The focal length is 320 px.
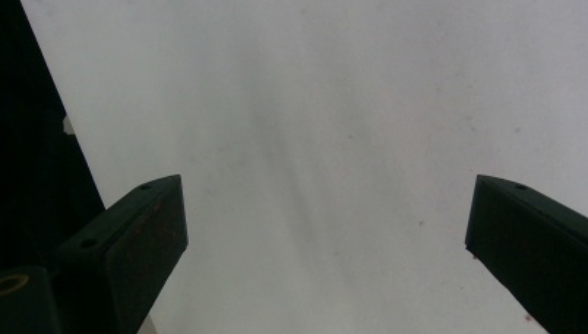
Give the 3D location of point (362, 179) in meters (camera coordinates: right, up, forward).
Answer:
(0.035, -0.007, 0.166)

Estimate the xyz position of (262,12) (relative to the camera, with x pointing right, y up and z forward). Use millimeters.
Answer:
(-16, 76, 157)

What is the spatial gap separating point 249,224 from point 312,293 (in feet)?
0.172

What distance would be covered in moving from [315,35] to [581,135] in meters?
0.139

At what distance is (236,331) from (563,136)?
0.202 meters

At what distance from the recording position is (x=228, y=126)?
0.168 meters

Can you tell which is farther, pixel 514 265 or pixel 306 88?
pixel 306 88

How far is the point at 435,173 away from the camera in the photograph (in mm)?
162

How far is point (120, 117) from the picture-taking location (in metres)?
0.173

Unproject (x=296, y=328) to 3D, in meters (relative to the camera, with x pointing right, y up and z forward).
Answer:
(0.001, -0.093, 0.181)

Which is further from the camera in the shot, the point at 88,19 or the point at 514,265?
the point at 88,19

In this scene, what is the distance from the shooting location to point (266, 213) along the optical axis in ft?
0.567

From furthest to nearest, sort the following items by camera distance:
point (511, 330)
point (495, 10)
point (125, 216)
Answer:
point (511, 330), point (495, 10), point (125, 216)

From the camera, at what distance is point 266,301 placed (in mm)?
180

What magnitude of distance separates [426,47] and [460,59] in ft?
0.057

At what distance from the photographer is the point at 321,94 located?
0.529 feet

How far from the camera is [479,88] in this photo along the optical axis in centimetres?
15.4

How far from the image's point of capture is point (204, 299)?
0.184 m

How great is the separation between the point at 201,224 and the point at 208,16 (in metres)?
0.109

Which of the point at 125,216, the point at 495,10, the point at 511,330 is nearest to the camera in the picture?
the point at 125,216

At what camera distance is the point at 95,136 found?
176 millimetres

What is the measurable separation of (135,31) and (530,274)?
190 mm

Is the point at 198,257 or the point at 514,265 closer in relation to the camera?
the point at 514,265
